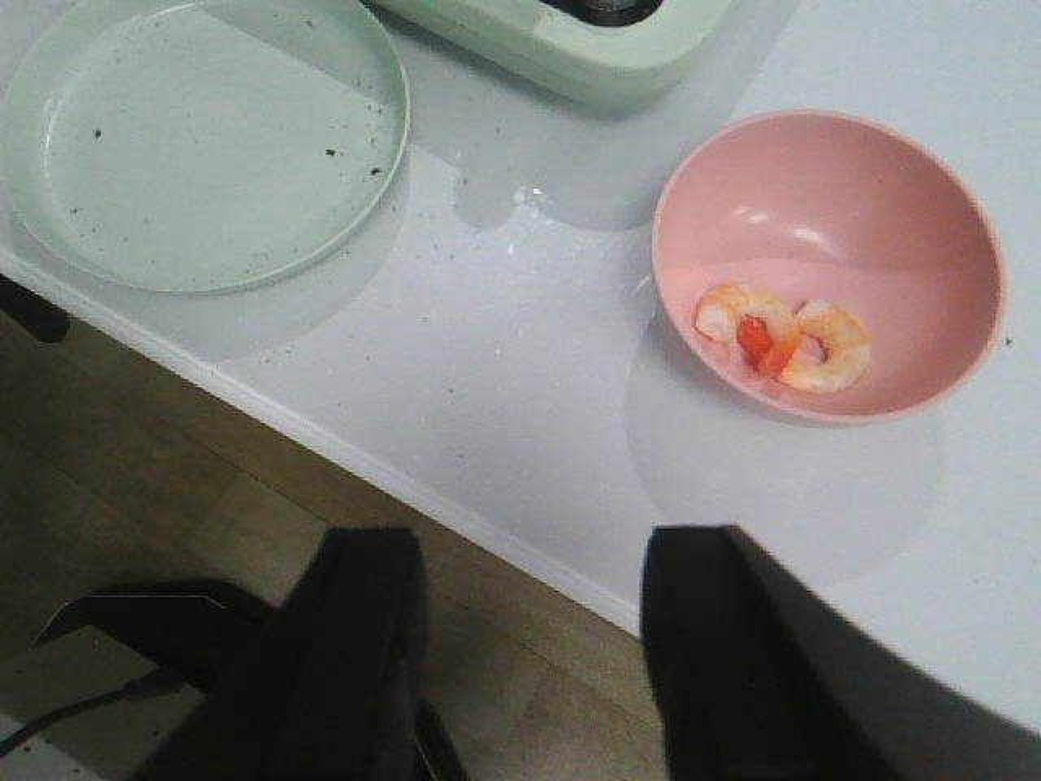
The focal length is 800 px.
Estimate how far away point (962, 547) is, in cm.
33.2
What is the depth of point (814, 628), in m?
0.083
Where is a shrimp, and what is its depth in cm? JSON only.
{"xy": [840, 334], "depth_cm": 34.5}
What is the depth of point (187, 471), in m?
1.134
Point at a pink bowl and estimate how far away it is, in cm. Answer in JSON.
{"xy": [801, 204], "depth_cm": 35.8}
